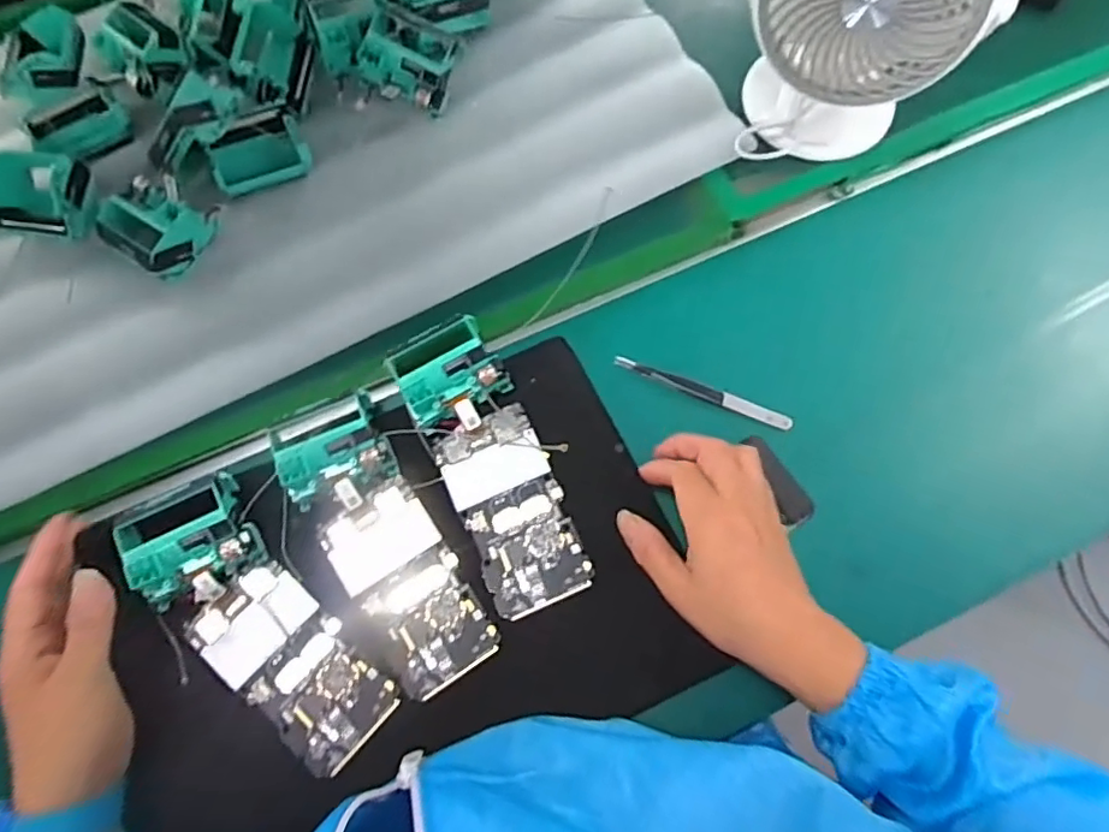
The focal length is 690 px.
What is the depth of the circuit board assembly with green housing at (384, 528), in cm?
43.3
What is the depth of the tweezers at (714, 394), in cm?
48.8
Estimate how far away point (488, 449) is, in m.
0.43
